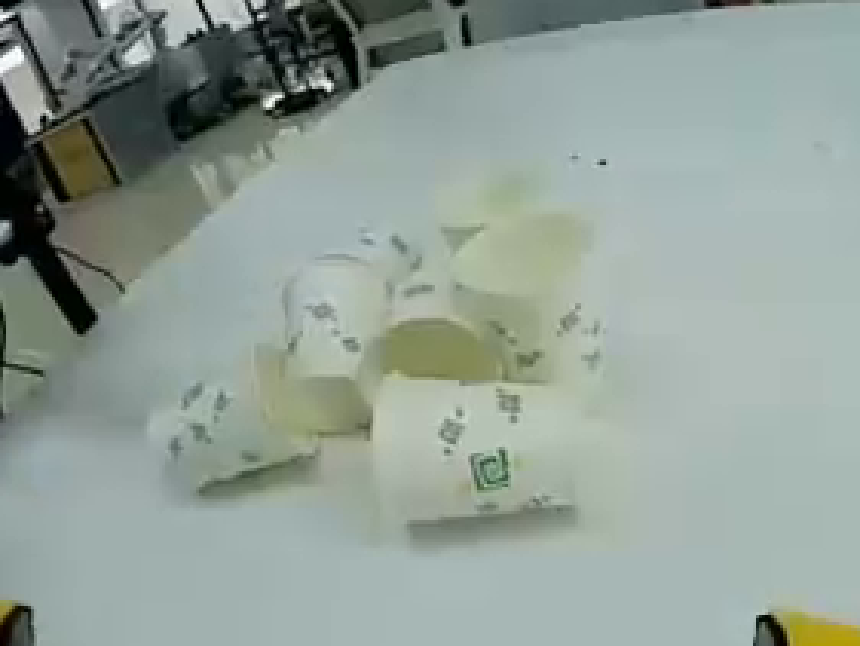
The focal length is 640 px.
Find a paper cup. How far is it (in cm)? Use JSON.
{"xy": [457, 448], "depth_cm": 25.8}
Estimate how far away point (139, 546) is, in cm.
35.3
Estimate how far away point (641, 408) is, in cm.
30.7
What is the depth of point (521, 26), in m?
1.072
